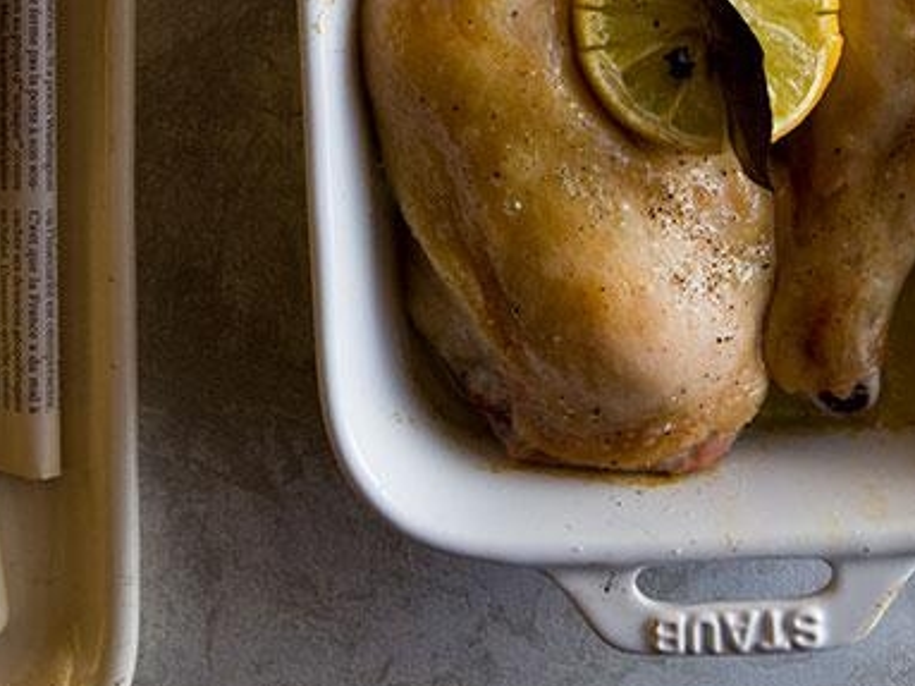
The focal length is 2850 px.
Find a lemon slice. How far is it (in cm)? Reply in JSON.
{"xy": [682, 17], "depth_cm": 66.4}
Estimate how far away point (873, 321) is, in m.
0.699
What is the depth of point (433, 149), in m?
0.682
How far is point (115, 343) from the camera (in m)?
0.721
